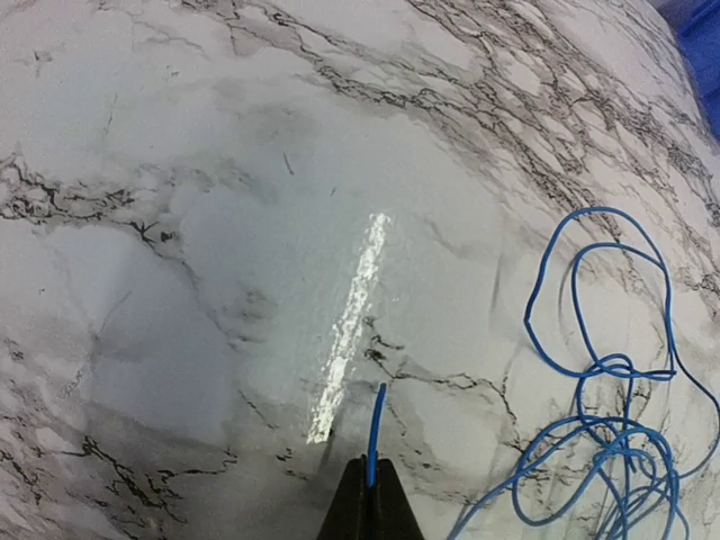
<question>Let me know the depth of the surface at (173, 352).</question>
<answer>About 3.7 in.</answer>
<question>How far is the surface at (383, 249) from where the picture was taken?</question>
<answer>About 4.7 in.</answer>
<question>Is the surface at (431, 250) set back farther from the camera than the surface at (582, 198)? Answer yes or no.</question>
<answer>No.</answer>
<question>Does the surface at (551, 451) lie beyond 2.2 in of the camera? Answer yes or no.</question>
<answer>Yes.</answer>
<question>Measure the straight-line distance from the surface at (399, 415) to the surface at (551, 451).</question>
<answer>About 2.6 in.</answer>
<question>Which is farther out, the surface at (538, 196) or the surface at (399, 415)?</question>
<answer>The surface at (538, 196).</answer>
<question>Estimate the true distance between the surface at (173, 352) and the surface at (383, 249).</question>
<answer>About 2.7 in.</answer>
